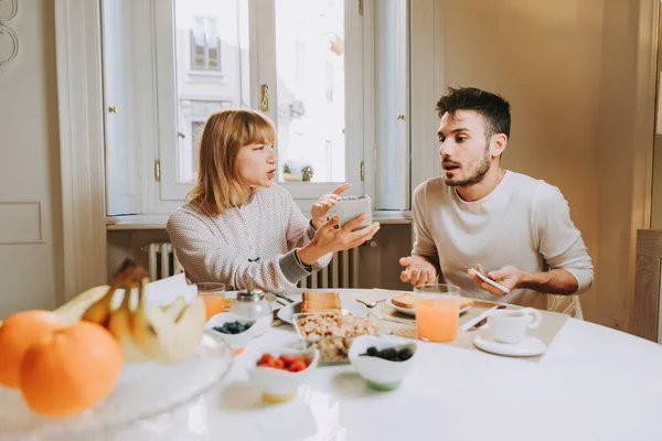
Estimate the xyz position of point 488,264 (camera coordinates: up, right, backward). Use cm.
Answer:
(-15, 55, -153)

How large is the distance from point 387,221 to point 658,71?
1561 mm

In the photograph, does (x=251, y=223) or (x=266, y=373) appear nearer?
(x=266, y=373)

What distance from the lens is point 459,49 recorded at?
2.51 m

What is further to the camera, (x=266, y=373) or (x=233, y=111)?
(x=233, y=111)

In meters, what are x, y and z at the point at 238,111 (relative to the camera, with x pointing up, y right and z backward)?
(0.40, -0.34, -1.61)

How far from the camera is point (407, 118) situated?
248 centimetres

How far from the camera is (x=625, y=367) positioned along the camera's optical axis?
779 millimetres

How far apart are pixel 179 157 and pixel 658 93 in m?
2.57

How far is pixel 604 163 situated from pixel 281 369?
2.60 m

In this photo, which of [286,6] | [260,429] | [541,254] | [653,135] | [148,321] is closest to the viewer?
[148,321]

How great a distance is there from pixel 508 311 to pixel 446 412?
0.41 meters

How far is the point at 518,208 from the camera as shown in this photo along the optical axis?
1.50m

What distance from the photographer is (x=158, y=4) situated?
99.0 inches

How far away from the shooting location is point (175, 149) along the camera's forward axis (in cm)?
259

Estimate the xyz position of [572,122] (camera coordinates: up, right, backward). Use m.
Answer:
(0.58, 1.42, -2.58)

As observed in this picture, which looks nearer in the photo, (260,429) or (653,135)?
(260,429)

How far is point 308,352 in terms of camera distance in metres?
0.67

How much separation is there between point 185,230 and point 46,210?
135cm

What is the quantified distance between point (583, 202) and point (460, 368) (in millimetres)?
2273

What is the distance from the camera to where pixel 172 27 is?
8.32 ft

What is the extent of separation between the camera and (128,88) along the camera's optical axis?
2482 mm

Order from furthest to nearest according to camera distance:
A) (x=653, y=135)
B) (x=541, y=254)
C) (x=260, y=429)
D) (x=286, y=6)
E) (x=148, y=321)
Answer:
(x=286, y=6), (x=653, y=135), (x=541, y=254), (x=260, y=429), (x=148, y=321)
